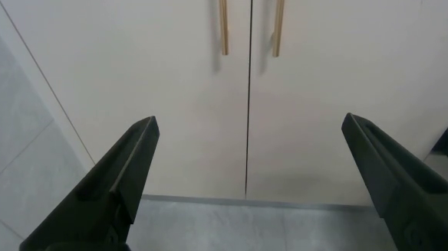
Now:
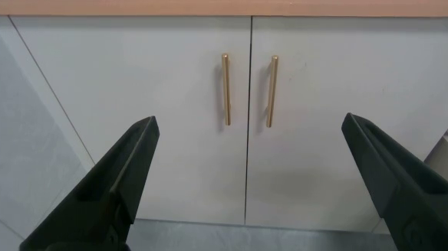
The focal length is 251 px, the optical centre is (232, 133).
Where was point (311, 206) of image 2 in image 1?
[321, 174]
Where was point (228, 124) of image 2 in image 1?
[225, 54]
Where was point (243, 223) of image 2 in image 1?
[244, 197]
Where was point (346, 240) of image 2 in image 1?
[359, 219]
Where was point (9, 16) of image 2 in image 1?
out of view
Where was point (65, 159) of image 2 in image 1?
[33, 109]
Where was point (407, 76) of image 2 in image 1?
out of view
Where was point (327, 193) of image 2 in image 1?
[342, 157]
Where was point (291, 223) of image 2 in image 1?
[298, 197]
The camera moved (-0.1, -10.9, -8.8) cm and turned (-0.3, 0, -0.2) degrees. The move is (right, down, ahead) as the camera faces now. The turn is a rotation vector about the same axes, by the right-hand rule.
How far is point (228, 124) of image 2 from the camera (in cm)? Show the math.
In image 1: (225, 54)
Lens distortion: small
With the camera's turn undone = (225, 54) rotated by (0.3, 0, 0.2) degrees = (225, 53)
Parallax in y = 53 - 124 = -71 px
Pixels from centre = 53 - 133 = -80 px
Depth = (focal length * move down - pixels from centre * move ahead) / parallax = (251 * (-10.9) - (-80) * (-8.8)) / (-71) = (-2735.9 - 704) / (-71) = -3439.9 / (-71) = 48.4 cm
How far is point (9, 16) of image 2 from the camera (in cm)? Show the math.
In image 1: out of view, so can't triangulate
Estimated depth: about 38.2 cm
